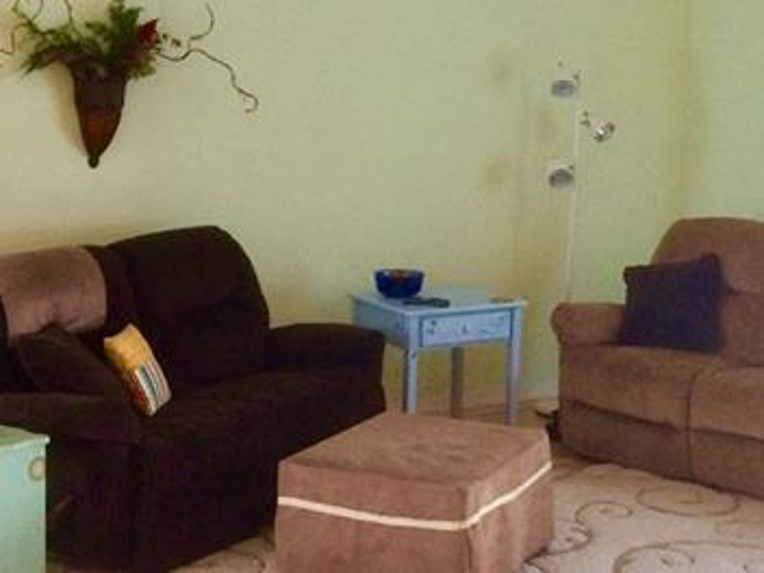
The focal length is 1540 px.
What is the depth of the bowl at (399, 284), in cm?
680.4
